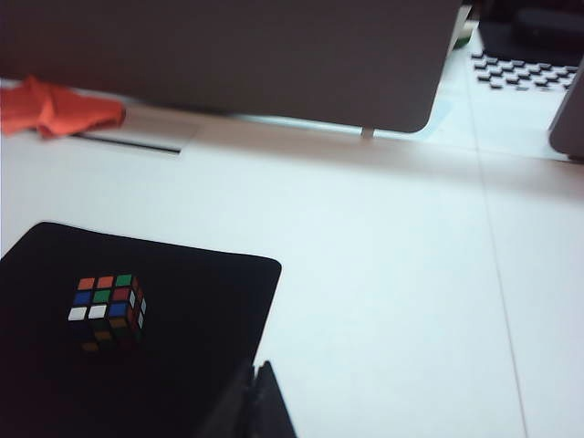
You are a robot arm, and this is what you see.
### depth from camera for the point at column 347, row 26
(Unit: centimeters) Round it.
Maybe 65 cm.

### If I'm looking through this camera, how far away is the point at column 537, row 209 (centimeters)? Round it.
Estimated at 64 cm.

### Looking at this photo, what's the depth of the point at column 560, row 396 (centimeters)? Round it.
It's roughly 42 cm from the lens.

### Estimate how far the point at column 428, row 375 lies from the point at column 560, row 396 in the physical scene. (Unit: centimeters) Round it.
About 13 cm apart.

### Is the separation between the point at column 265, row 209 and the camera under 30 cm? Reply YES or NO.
NO

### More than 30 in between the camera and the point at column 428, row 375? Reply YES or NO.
NO

